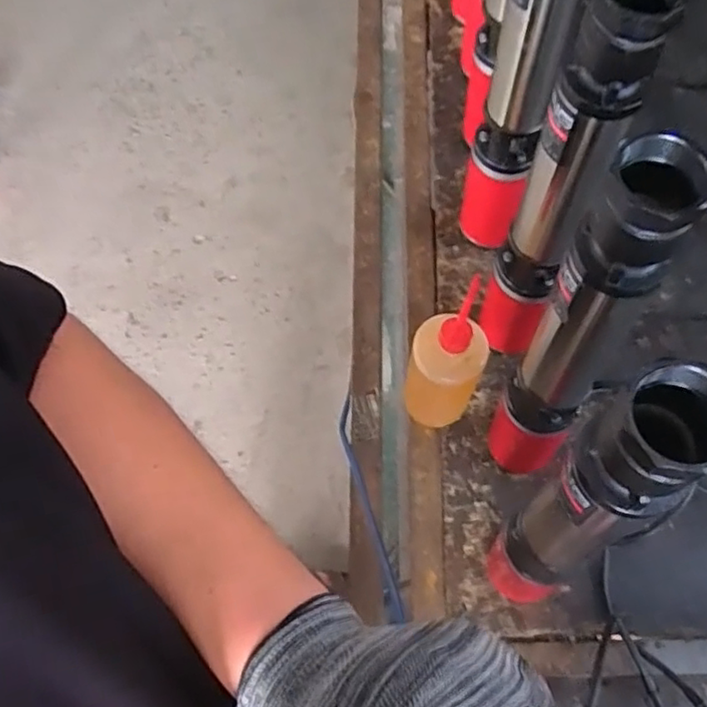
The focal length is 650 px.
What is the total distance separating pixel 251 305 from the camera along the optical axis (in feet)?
5.655

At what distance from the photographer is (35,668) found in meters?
0.210

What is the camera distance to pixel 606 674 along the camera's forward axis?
604 millimetres

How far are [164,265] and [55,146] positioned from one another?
18.84 inches

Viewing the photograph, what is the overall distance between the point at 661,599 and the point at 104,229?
1620mm

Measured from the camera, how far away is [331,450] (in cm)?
157.7

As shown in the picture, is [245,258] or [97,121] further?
[97,121]

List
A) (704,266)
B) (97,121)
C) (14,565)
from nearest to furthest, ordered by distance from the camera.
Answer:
(14,565), (704,266), (97,121)

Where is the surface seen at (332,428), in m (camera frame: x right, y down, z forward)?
(-0.047, 0.186, 1.584)

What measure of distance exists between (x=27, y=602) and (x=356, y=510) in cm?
51.2

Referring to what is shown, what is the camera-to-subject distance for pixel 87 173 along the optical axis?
186.7cm

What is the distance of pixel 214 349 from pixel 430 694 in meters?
1.497

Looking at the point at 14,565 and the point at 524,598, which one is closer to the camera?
the point at 14,565

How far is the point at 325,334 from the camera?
5.424 ft

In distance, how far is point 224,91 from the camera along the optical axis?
77.57 inches

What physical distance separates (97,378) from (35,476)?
10.4 cm

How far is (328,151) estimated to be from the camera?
1.856m

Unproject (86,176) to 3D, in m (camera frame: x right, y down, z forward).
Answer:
(-0.692, -0.454, 1.865)

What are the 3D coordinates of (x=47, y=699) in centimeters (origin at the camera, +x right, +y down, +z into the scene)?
(-9.7, 11.1, 20.8)

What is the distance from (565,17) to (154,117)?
1.597 m

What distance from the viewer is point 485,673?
9.15 inches

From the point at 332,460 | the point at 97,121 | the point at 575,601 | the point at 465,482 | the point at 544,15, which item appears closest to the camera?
the point at 544,15
